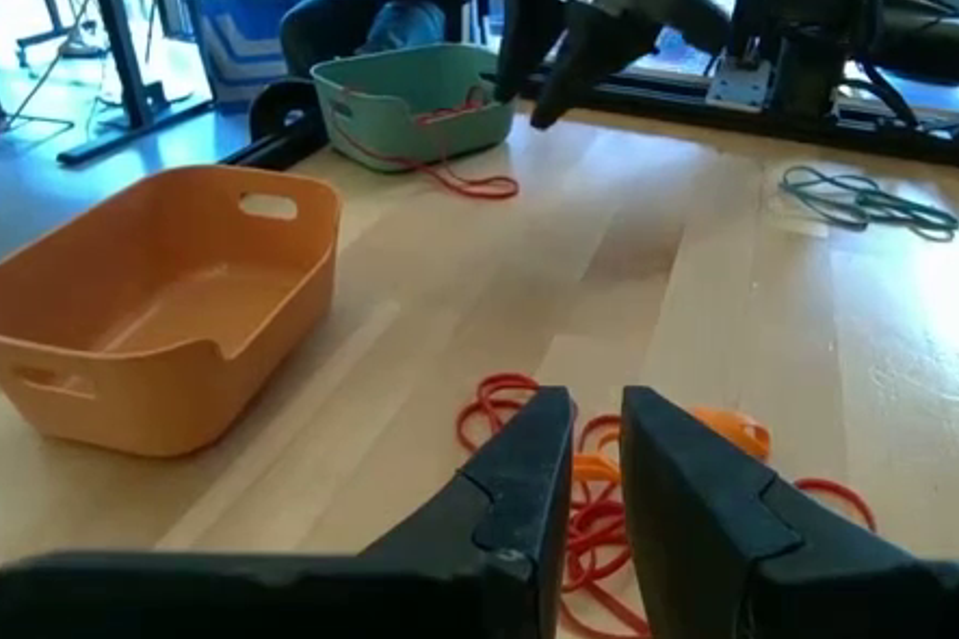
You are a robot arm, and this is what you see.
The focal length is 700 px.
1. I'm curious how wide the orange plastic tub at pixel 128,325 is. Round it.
6 inches
